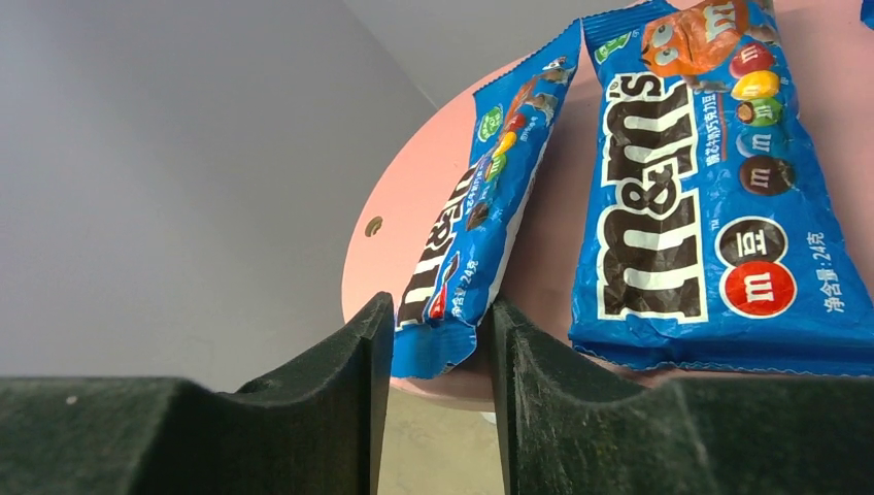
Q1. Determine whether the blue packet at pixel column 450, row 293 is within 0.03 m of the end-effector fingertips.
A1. yes

